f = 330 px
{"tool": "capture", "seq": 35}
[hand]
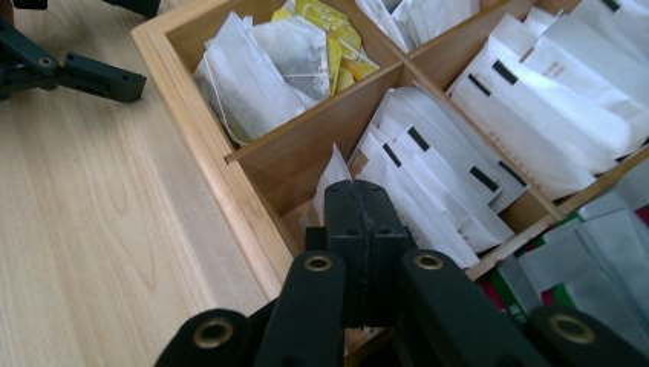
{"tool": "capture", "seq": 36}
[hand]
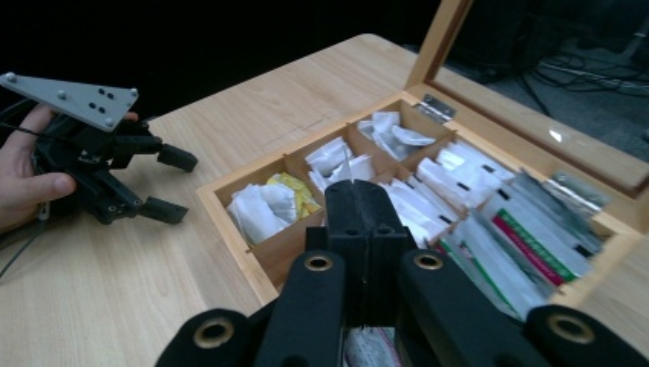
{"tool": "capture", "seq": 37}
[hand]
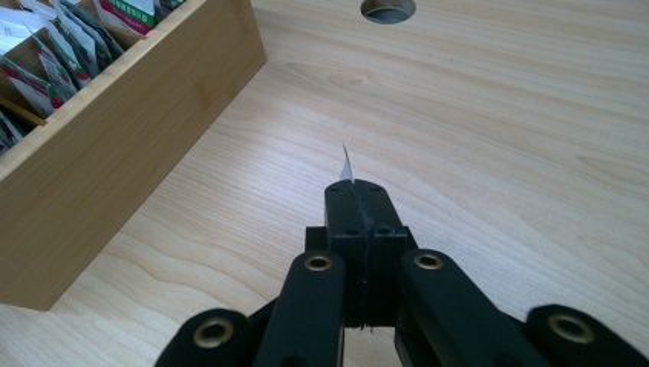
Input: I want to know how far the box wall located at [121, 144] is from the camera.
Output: ~19.0 cm.
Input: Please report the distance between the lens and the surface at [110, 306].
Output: ~18.8 cm.
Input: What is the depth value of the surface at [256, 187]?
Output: ~21.8 cm.
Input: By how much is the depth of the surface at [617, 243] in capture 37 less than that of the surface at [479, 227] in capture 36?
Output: 3.8 cm.
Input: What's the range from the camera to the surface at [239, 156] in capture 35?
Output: ~10.9 cm.
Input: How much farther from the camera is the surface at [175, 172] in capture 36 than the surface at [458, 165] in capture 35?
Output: 28.1 cm.
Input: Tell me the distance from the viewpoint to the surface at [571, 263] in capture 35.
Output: ~8.1 cm.
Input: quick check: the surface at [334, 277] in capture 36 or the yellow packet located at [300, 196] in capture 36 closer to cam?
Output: The surface at [334, 277] in capture 36.
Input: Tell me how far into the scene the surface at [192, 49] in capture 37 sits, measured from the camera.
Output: ~20.7 cm.
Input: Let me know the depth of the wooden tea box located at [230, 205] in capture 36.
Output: ~27.0 cm.
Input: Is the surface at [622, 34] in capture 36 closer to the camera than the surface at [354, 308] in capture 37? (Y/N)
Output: N.
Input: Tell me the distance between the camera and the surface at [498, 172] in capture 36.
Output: ~27.1 cm.
